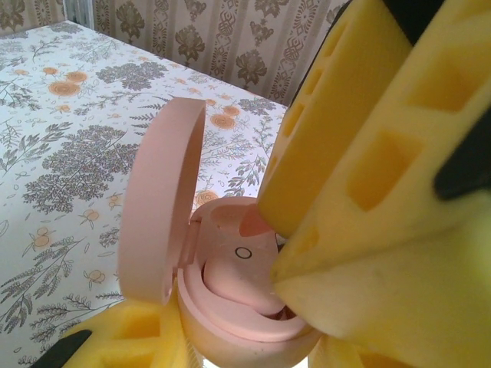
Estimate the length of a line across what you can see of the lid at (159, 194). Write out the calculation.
Physical span: about 4.7 cm
Edge pixels: (139, 299), (178, 98)
Span in the image = sqrt((178 - 139)^2 + (299 - 98)^2) = 205 px
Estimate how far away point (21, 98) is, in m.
0.398
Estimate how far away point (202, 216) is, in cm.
9.2
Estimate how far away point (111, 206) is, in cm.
31.3
